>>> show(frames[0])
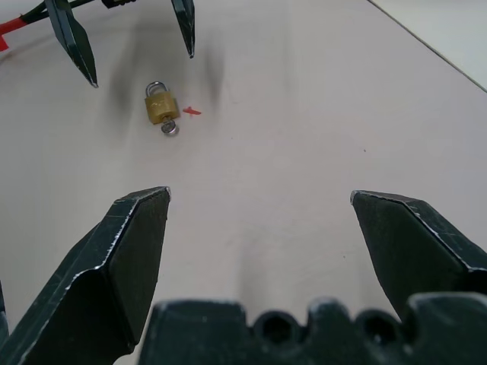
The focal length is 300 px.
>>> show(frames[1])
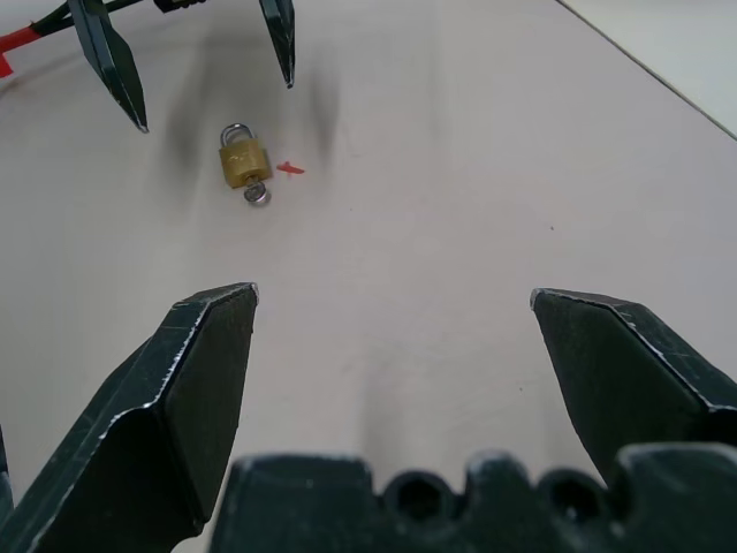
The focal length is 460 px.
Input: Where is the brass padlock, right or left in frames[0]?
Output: Left.
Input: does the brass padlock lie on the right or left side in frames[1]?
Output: Left.
